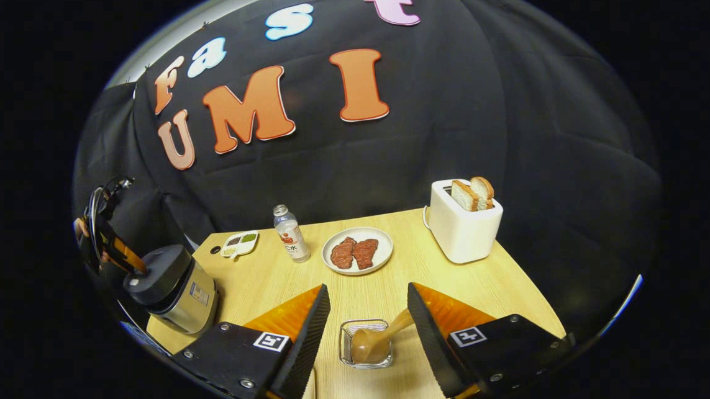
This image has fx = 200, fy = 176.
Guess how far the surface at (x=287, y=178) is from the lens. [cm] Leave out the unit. 72.4
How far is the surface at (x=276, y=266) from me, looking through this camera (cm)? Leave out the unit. 55.6
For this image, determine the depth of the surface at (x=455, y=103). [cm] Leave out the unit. 57.2
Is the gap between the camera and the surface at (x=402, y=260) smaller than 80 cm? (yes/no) yes
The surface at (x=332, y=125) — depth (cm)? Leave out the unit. 62.9
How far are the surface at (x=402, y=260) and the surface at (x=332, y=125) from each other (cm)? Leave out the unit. 52.2
